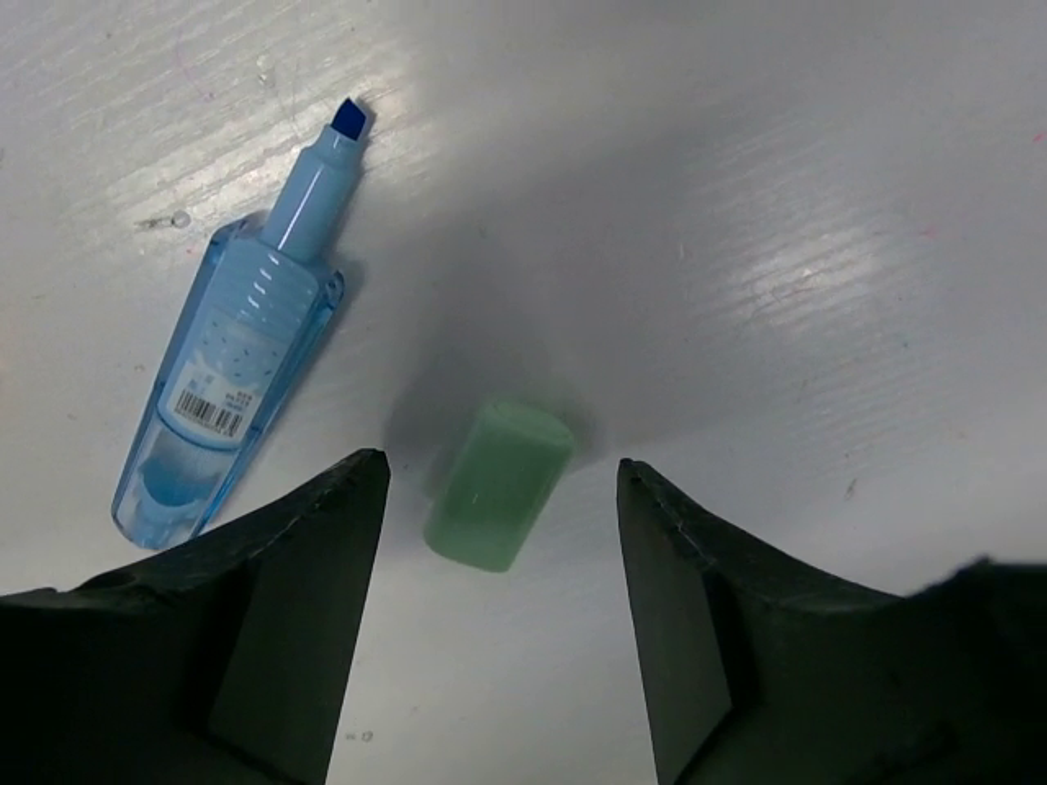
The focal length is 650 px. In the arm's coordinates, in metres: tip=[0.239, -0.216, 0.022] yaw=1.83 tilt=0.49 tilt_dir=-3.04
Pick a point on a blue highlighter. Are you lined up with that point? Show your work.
Blue highlighter: at (264, 301)
Going straight down, the gripper lands at: (497, 470)
Gap right in the image ~ -0.046 m
Gap up in the image ~ 0.041 m
Image right, in the arm's axes = (cos(yaw), sin(yaw)) = (cos(1.83), sin(1.83)) = (-0.256, 0.967)
Image up, in the arm's axes = (-sin(yaw), cos(yaw)) = (-0.967, -0.256)
Move = gap right * image right + gap up * image up = -0.046 * (-0.256, 0.967) + 0.041 * (-0.967, -0.256) = (-0.028, -0.055) m
Goal = tip + move = (0.239, -0.216) + (-0.028, -0.055) = (0.211, -0.271) m
Length of the move = sqrt((-0.028)**2 + (-0.055)**2) = 0.062 m
Lined up (within 0.02 m)? 0.062 >= 0.02, so no
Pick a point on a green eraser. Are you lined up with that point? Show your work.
Green eraser: at (514, 457)
Going straight down, the gripper lands at: (497, 470)
Gap right in the image ~ 0.003 m
Gap up in the image ~ 0.007 m
Image right, in the arm's axes = (cos(yaw), sin(yaw)) = (cos(1.83), sin(1.83)) = (-0.256, 0.967)
Image up, in the arm's axes = (-sin(yaw), cos(yaw)) = (-0.967, -0.256)
Move = gap right * image right + gap up * image up = 0.003 * (-0.256, 0.967) + 0.007 * (-0.967, -0.256) = (-0.008, 0.001) m
Goal = tip + move = (0.239, -0.216) + (-0.008, 0.001) = (0.231, -0.215) m
Length of the move = sqrt((-0.008)**2 + 0.001**2) = 0.008 m
Lined up (within 0.02 m)? 0.008 < 0.02, so yes
